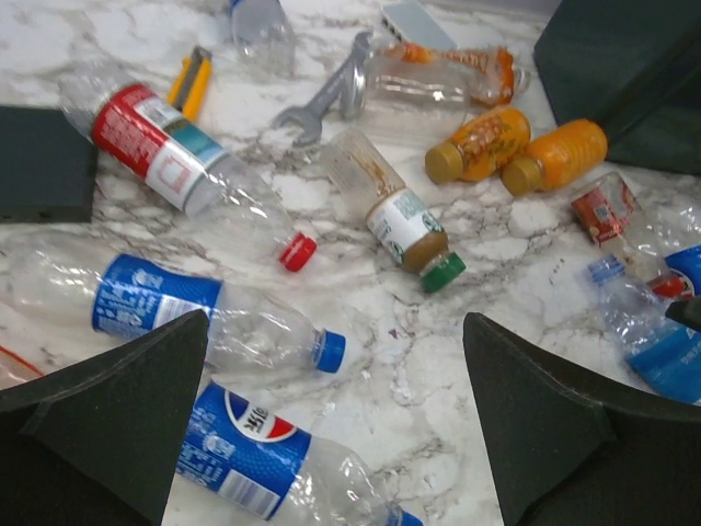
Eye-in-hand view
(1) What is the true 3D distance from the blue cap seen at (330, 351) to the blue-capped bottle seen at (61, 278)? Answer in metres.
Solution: 0.182
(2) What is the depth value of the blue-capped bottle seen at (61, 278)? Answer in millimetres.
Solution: 272
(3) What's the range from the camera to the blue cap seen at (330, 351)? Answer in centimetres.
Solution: 31.2
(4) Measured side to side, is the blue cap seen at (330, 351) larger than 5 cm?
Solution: no
